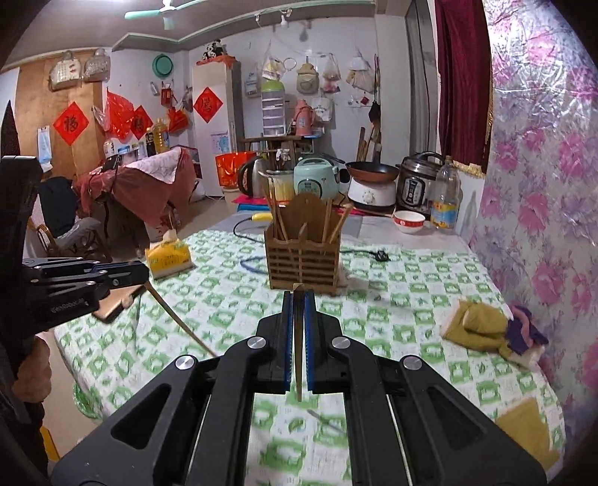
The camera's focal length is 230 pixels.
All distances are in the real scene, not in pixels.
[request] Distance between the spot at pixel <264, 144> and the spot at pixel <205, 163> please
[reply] 33.8 inches
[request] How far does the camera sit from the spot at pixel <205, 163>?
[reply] 103.1 inches
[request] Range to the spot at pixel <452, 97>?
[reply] 30.3 inches
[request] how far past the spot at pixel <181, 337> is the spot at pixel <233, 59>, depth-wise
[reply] 64.1 inches
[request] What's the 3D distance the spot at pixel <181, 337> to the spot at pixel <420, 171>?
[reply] 39.9 inches
